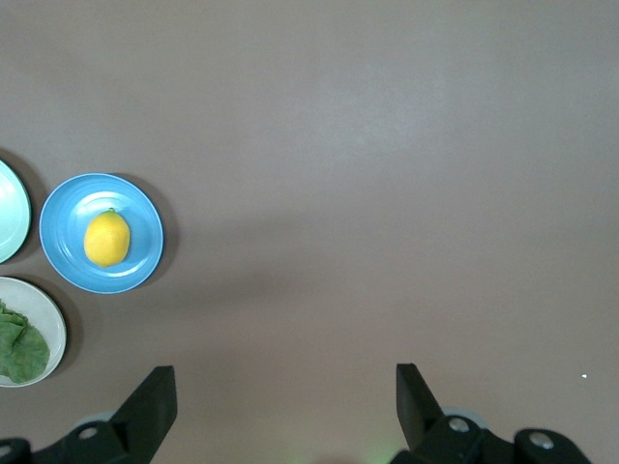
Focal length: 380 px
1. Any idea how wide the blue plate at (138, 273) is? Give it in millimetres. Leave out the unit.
195
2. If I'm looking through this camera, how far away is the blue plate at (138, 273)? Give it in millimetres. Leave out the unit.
616
